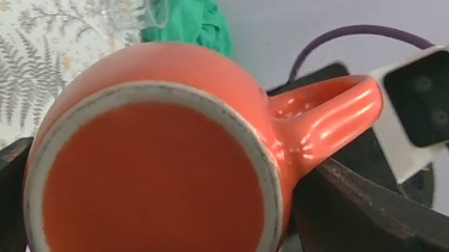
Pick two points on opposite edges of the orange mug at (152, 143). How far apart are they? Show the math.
Actual span: about 6.0 cm
Edges: (69, 85), (282, 235)
Apparent span = sqrt((282 - 69)^2 + (235 - 85)^2) = 261 px
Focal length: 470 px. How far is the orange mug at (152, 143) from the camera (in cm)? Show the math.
Depth = focal length * actual span / apparent span = 470 * 6.0 / 261 = 10.8 cm
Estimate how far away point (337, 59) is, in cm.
82.0
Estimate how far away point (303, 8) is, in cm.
85.0
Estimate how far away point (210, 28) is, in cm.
79.2
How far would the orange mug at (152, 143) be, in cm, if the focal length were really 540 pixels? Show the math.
Depth = focal length * actual span / apparent span = 540 * 6.0 / 261 = 12.4 cm
